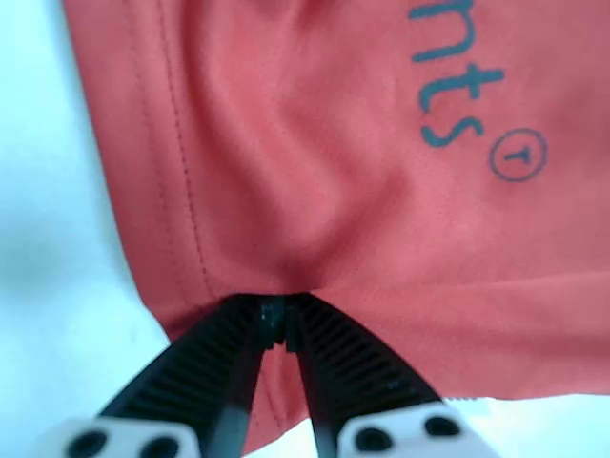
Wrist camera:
The surface at (322, 377) vs the surface at (268, 305), which is nearer the lens? Format: JSON
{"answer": "surface at (322, 377)"}

What's the depth of the surface at (367, 334) in this frame in inches? Format: JSON
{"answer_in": 4.2}

So which is further, the surface at (178, 392) or the surface at (146, 194)? Format: JSON
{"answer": "surface at (146, 194)"}

Say which is nearer to the lens: the surface at (213, 379) or the surface at (70, 231). Format: JSON
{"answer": "surface at (213, 379)"}

